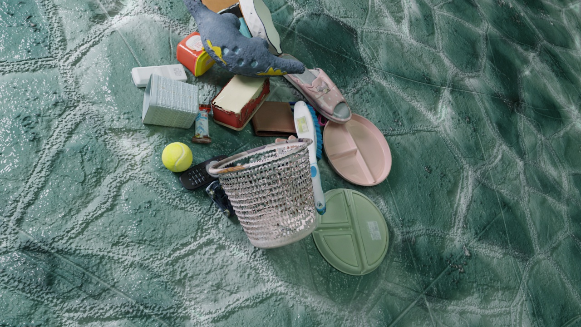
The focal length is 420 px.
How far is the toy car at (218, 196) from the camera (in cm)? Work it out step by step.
Opposite edges: (210, 182), (230, 217)
Physical size across the line of sight ≈ 8.9 cm
Apparent size = √((230 − 210)² + (217 − 182)²) = 40 px
Depth = focal length × physical size ÷ apparent size = 420 × 8.9 ÷ 40 = 93.5 cm
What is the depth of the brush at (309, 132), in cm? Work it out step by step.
Opposite edges: (297, 101), (325, 211)
Physical size across the line of sight ≈ 28.6 cm
Apparent size = √((325 − 297)² + (211 − 101)²) = 114 px
Depth = focal length × physical size ÷ apparent size = 420 × 28.6 ÷ 114 = 105.4 cm
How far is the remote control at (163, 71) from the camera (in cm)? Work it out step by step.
Opposite edges: (132, 78), (185, 72)
Physical size across the line of sight ≈ 12.9 cm
Apparent size = √((185 − 132)² + (78 − 72)²) = 53 px
Depth = focal length × physical size ÷ apparent size = 420 × 12.9 ÷ 53 = 102.2 cm
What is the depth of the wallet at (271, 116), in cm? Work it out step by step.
Opposite edges: (251, 120), (294, 120)
Physical size across the line of sight ≈ 11.2 cm
Apparent size = 294 − 251 = 43 px
Depth = focal length × physical size ÷ apparent size = 420 × 11.2 ÷ 43 = 109.4 cm
